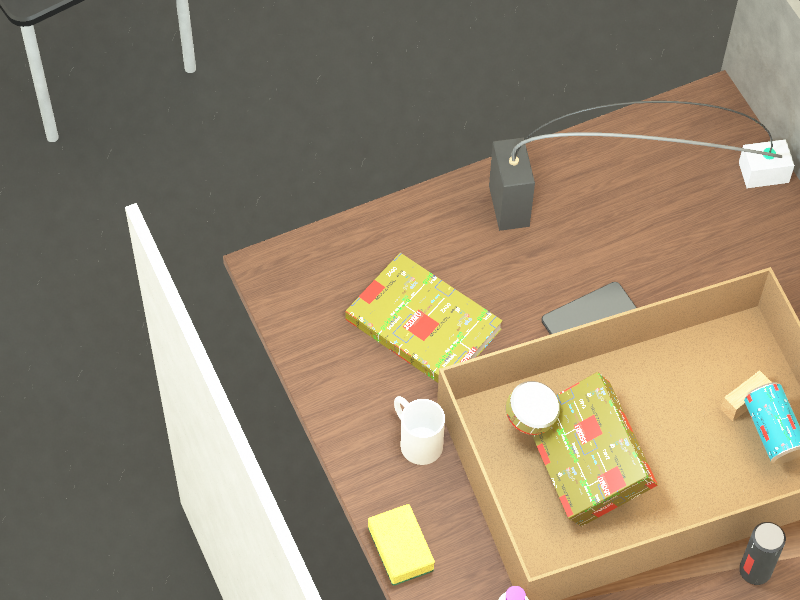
the box seen at (593, 452) depth from viewpoint (feet): 11
point-to-point distance the sponge seen at (401, 544)–the box seen at (593, 452) (feet): 1
the mug seen at (421, 430) z-depth (feet): 11
real distance the can seen at (532, 407) to the spot at pixel (331, 562) (feet): 4
range to the can seen at (532, 407) (feet): 11
the sponge seen at (401, 544) range from camera (feet): 11
spatial distance the spot at pixel (445, 528) to the spot at pixel (581, 150) (feet): 3
